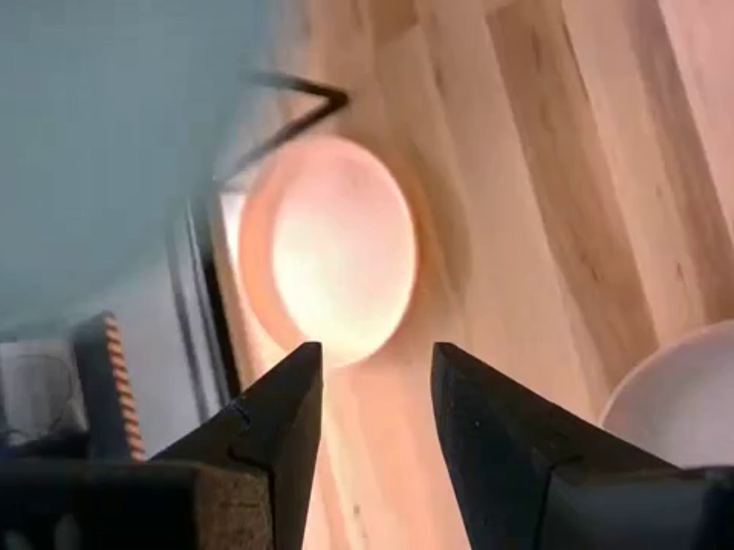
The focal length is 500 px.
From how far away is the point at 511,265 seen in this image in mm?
331

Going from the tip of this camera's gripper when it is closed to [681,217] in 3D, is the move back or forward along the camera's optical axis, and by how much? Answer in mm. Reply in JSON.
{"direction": "forward", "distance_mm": 167}

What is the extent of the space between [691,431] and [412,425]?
0.589 ft

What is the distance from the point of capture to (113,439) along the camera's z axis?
7.767ft

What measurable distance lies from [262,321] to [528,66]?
0.293m

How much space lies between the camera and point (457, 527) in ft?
1.198

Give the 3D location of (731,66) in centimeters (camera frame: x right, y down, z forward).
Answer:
(18.5, -10.6, 26.1)

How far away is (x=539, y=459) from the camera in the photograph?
0.207 ft

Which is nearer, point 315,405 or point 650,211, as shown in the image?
point 315,405

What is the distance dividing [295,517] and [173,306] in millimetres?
2113

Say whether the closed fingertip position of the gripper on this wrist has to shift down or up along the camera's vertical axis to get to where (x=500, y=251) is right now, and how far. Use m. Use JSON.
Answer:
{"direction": "up", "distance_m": 0.036}

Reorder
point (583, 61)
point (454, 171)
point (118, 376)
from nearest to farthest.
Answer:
1. point (583, 61)
2. point (454, 171)
3. point (118, 376)

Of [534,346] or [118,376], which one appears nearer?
[534,346]

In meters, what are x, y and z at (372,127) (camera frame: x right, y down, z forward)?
(0.004, -0.115, 0.386)

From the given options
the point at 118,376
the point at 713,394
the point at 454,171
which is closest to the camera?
the point at 713,394

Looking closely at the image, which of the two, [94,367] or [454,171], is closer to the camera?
[454,171]

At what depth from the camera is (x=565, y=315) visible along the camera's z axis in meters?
0.314

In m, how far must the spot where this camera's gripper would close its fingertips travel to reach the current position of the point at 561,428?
0.047

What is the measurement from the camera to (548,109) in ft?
1.025

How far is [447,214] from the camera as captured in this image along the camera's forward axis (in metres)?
0.355

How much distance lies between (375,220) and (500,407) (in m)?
0.320

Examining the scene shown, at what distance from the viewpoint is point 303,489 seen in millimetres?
80

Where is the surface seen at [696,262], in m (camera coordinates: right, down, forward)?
(0.176, -0.007, 0.274)

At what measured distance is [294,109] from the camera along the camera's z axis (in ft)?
1.417

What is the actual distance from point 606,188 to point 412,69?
0.161 metres

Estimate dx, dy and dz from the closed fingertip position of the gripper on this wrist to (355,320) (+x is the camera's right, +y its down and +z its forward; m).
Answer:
(-0.013, 0.017, 0.296)

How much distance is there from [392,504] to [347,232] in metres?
0.222
